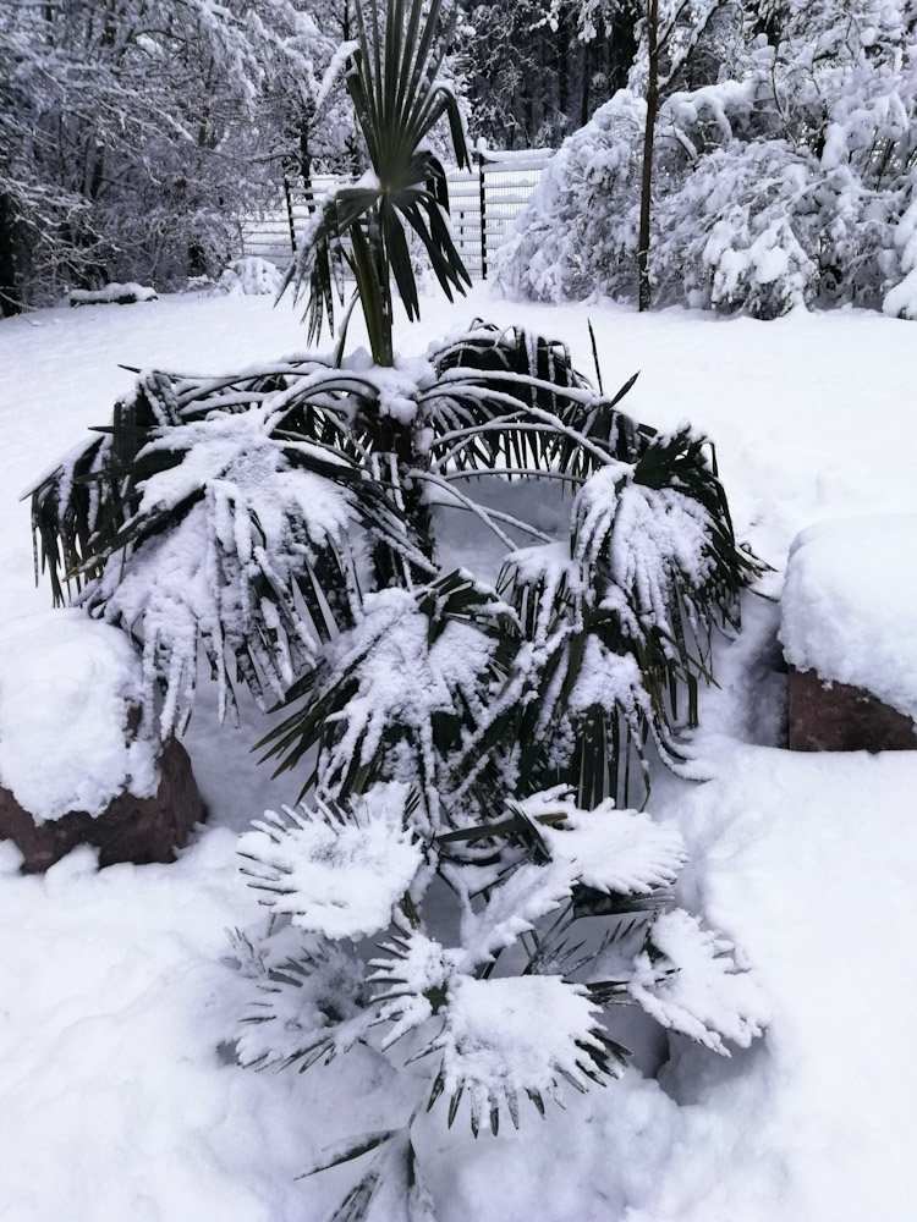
- The snow-covered palm frond at (228, 526) — how wide is it in reality (m)? Tell me briefly.
- Around 0.61 meters, I'd say.
- distance camera the snow-laden bush at (460, 980)
In m, please. Answer in a sentence.
- It's 1.64 meters away.
- In the real world, how wide is the snow-laden bush at (460, 980) (m)? Tell me briefly.
- About 0.78 meters.
- What's the camera's distance to the snow-covered palm frond at (228, 526) (m)? Answer in a sentence.
- It's roughly 2.03 meters from the lens.
